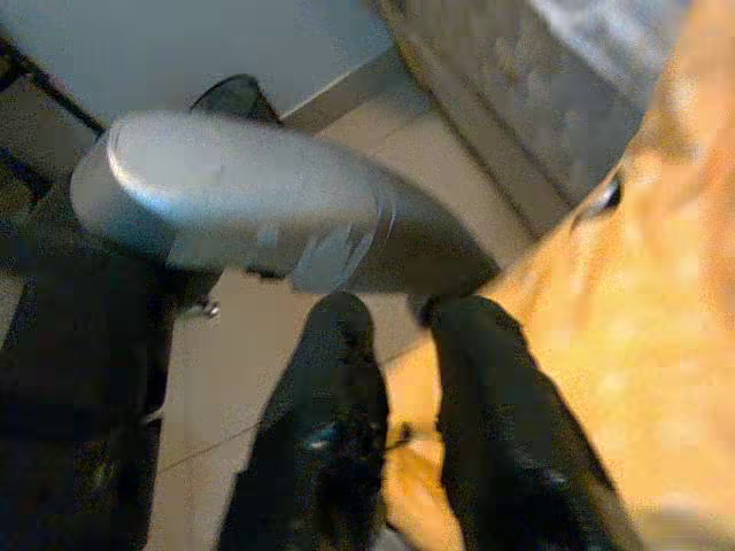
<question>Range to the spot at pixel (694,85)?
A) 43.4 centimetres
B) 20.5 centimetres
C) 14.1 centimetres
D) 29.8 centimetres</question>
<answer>B) 20.5 centimetres</answer>
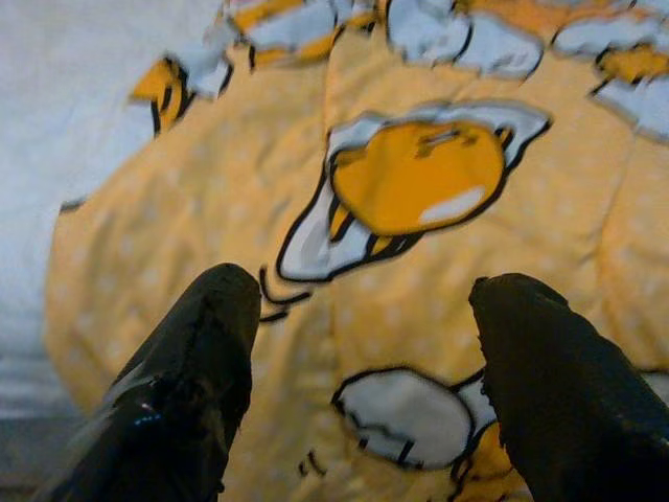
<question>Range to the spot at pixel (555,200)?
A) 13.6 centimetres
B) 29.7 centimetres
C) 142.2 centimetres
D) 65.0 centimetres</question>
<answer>B) 29.7 centimetres</answer>
